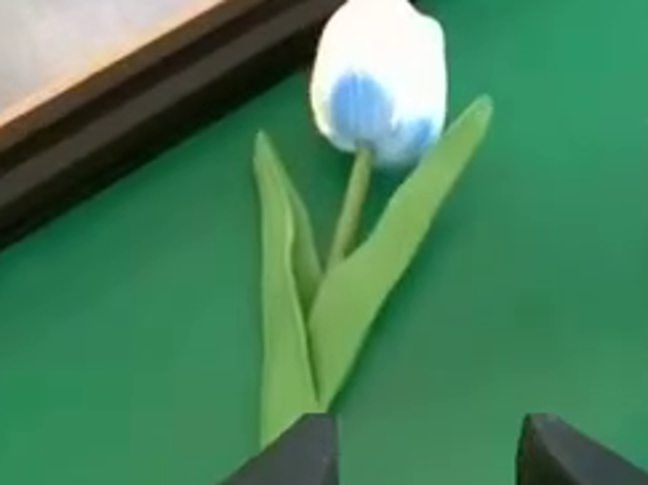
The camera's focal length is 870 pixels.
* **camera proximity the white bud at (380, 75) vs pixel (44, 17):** The white bud at (380, 75)
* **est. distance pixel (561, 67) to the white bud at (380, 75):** 67 mm
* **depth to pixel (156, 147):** 232 mm
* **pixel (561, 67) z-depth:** 254 mm
